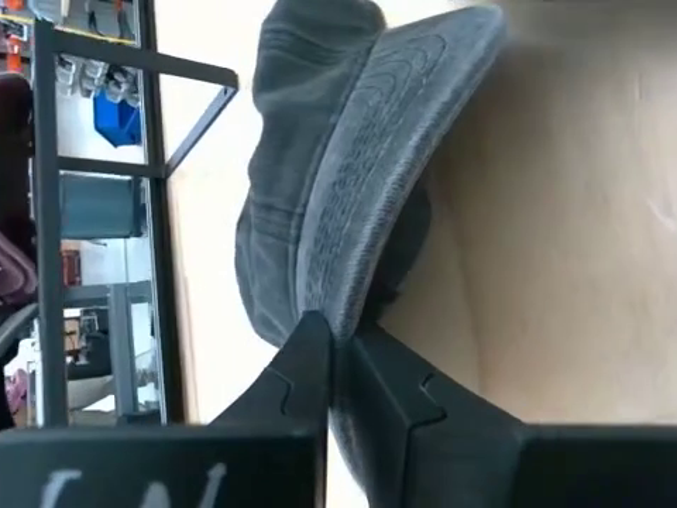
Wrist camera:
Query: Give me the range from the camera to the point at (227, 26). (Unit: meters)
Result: 0.368 m
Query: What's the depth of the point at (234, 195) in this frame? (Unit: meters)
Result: 0.358 m
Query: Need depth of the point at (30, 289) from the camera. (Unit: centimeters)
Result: 29.6 cm
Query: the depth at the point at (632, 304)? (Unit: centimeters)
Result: 13.6 cm
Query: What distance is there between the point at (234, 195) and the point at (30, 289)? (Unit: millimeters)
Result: 161 mm
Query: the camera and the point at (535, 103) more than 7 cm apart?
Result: yep
